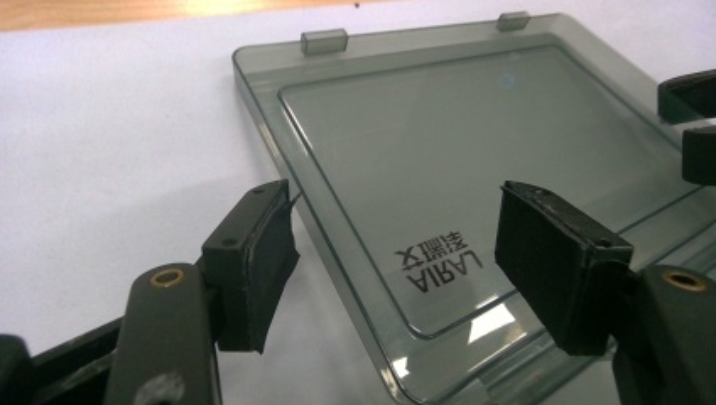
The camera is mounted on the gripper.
### camera to the point at (254, 102) distance pls
I need it in centimeters.
14.1 cm.

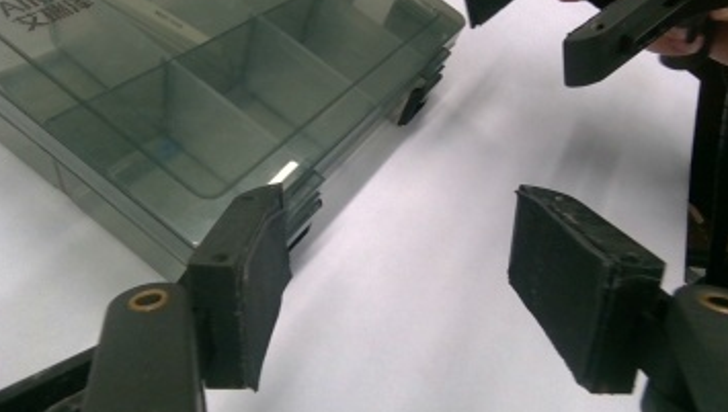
### camera to the point at (177, 105) distance pls
I need it in centimeters.
17.0 cm.

